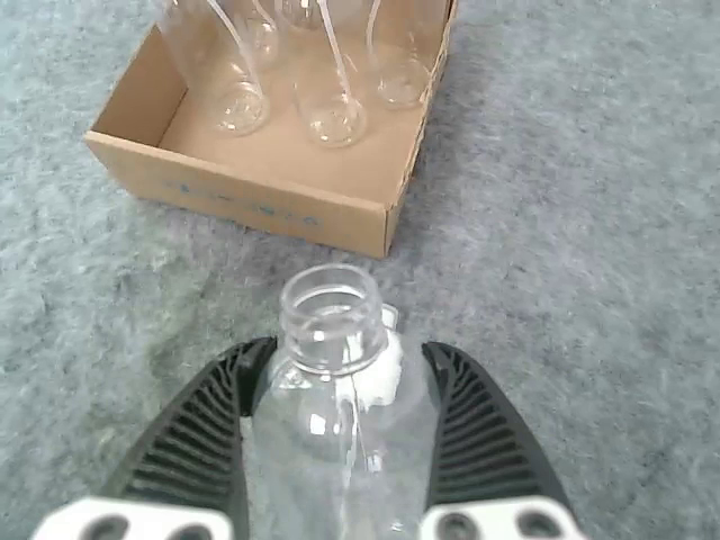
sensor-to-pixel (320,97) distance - 32.8cm
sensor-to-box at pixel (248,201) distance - 25.4cm
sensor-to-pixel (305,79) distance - 33.5cm
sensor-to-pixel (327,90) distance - 33.0cm
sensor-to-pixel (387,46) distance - 33.5cm
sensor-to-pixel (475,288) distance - 26.6cm
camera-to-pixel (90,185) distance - 30.7cm
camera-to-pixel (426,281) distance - 26.9cm
